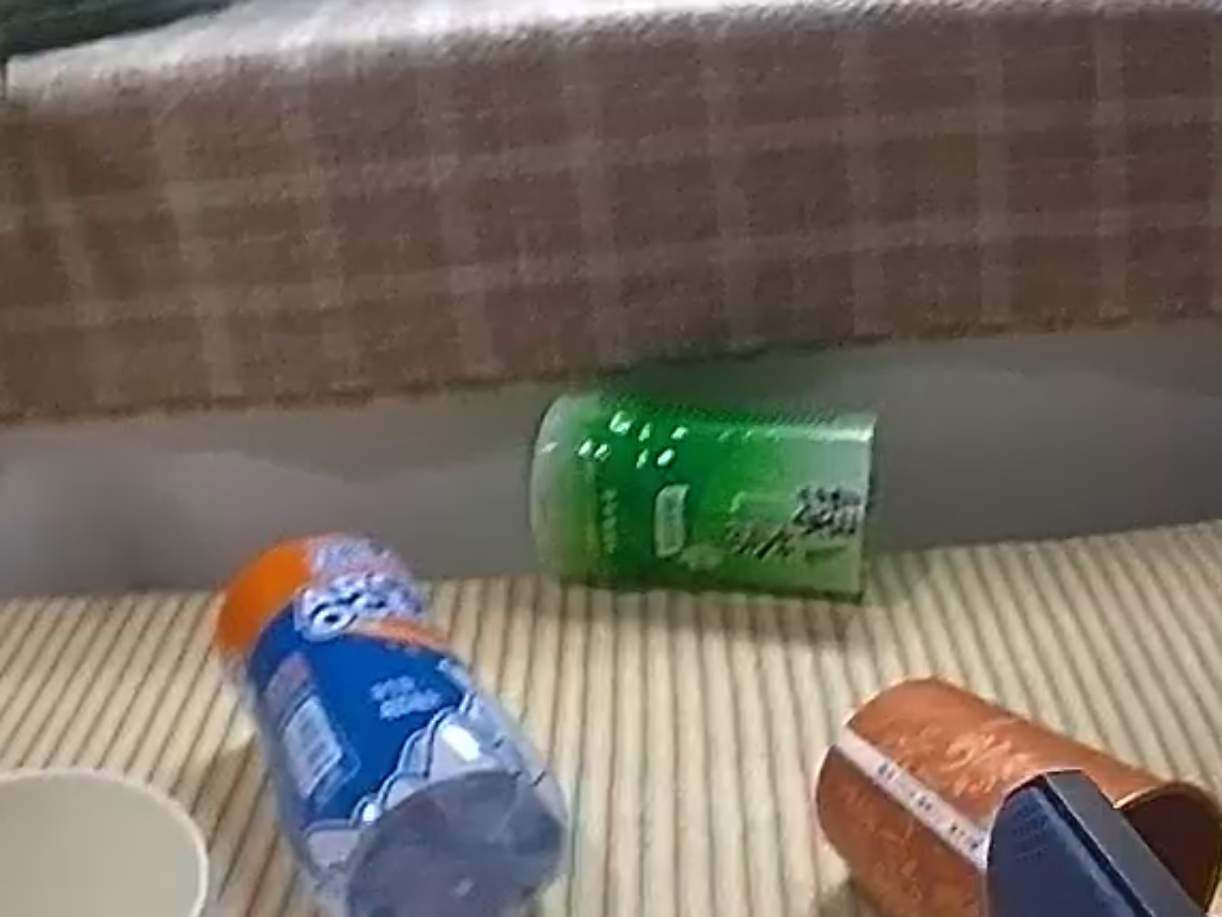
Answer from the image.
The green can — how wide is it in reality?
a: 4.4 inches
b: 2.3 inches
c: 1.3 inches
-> b
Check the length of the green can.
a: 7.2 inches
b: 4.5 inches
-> b
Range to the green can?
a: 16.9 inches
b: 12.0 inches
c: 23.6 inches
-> a
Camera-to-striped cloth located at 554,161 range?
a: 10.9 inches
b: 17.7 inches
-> b
